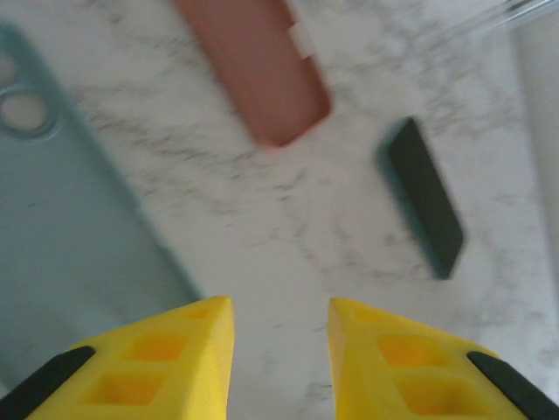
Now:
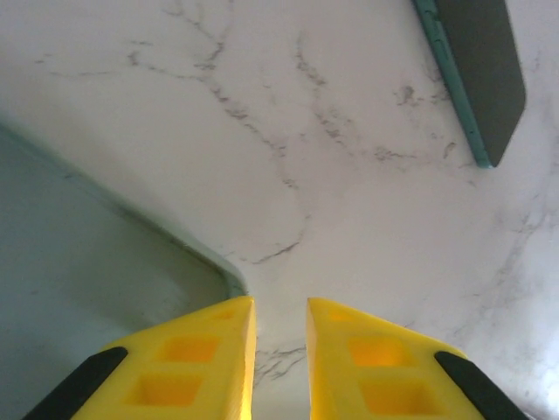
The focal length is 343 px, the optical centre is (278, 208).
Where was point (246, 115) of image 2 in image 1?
[312, 256]
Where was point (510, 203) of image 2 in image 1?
[463, 304]
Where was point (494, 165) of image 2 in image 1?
[448, 277]
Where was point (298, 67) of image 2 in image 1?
[335, 231]
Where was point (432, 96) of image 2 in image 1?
[405, 238]
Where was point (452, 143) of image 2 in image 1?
[418, 265]
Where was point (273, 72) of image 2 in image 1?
[324, 235]
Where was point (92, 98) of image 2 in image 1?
[258, 253]
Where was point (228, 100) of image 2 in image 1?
[305, 250]
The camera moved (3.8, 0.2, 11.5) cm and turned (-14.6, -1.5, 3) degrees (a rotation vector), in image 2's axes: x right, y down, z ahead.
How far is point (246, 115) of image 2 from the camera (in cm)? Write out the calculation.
Match in image 1: (312, 256)
Lens distortion: small
Without the rotation = (312, 256) rotated by (14.6, 1.5, -3) degrees = (321, 166)
Parallax in x = 321 - 246 = 75 px
Pixels from centre = 321 - 278 = 43 px
Depth = (focal length × move right - pixels from centre × move ahead) / parallax = (343 × 3.8 - 43 × 11.5) / 75 = (1303.4 - 494.5) / 75 = 808.9 / 75 = 10.8 cm
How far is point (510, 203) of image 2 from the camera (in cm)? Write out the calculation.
Match in image 1: (463, 304)
Lens distortion: small
Without the rotation = (463, 304) rotated by (14.6, 1.5, -3) degrees = (471, 205)
Parallax in x = 471 - 510 = -39 px
Pixels from centre = 471 - 278 = 193 px
Depth = (focal length × move right - pixels from centre × move ahead) / parallax = (343 × 3.8 - 193 × 11.5) / (-39) = (1303.4 - 2219.5) / (-39) = -916.1 / (-39) = 23.5 cm
